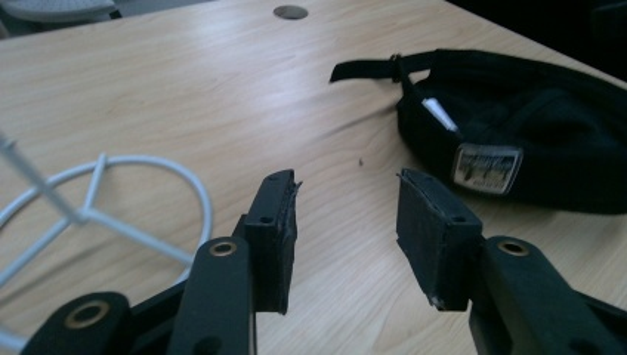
- What gripper opening do I need for the white label at (487, 164) (cm)?
- 3.6 cm
- Estimate depth: the white label at (487, 164). [cm]
- 18.3 cm
